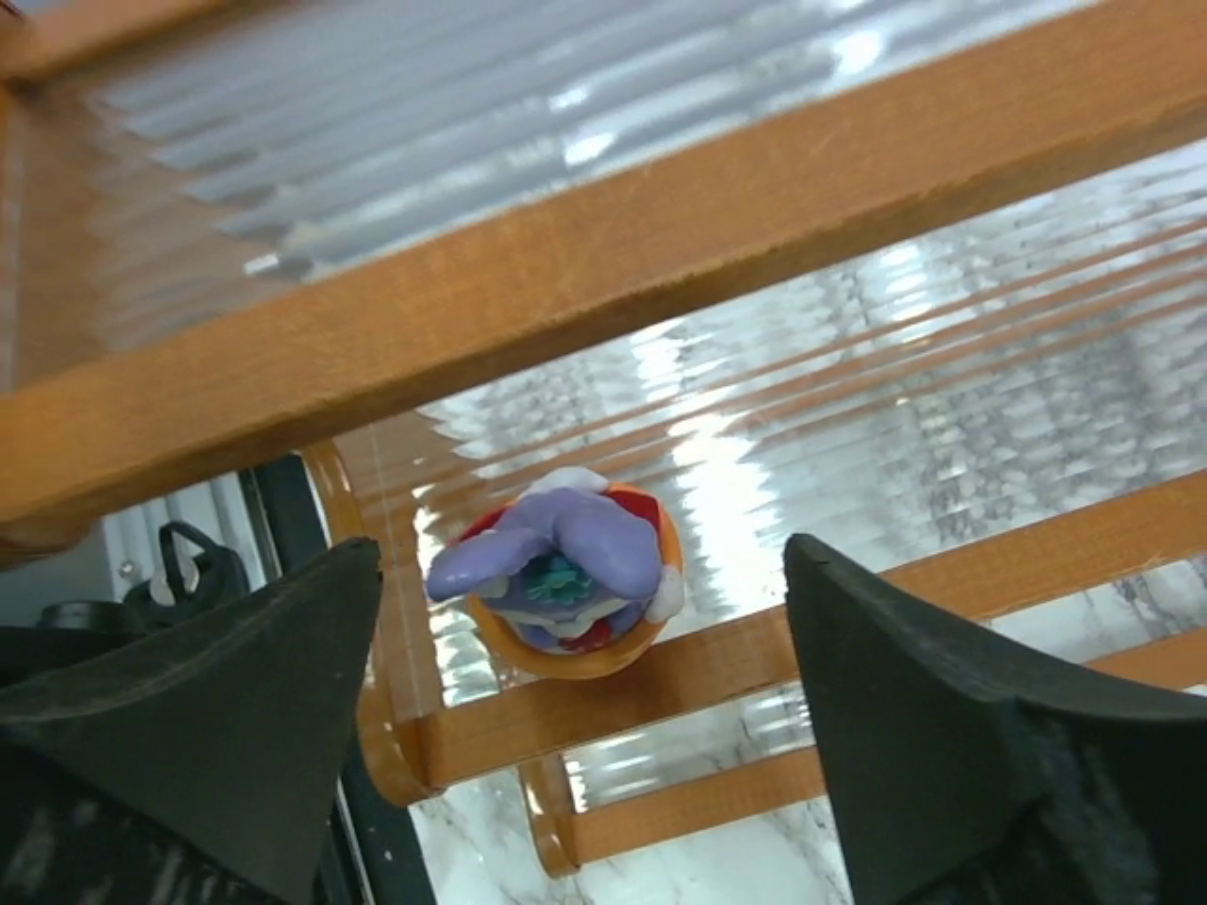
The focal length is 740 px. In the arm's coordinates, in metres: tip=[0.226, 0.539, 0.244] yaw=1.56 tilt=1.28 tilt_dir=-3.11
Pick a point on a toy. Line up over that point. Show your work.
Toy: at (572, 526)
Where the gripper would land: (578, 554)
Error right in the image ≈ 0.005 m
Error up in the image ≈ -0.003 m
Image right, in the arm's axes = (cos(yaw), sin(yaw)) = (cos(1.56), sin(1.56)) = (0.011, 1.000)
Image up, in the arm's axes = (-sin(yaw), cos(yaw)) = (-1.000, 0.011)
Move = error right × image right + error up × image up = 0.005 × (0.011, 1.000) + (-0.003) × (-1.000, 0.011) = (0.003, 0.005) m
Target = tip + move = (0.226, 0.539) + (0.003, 0.005) = (0.229, 0.544) m
Length of the move = √(0.003² + 0.005²) = 0.006 m
Lined up to begin with (within 0.02 m)? 0.006 < 0.02, so yes
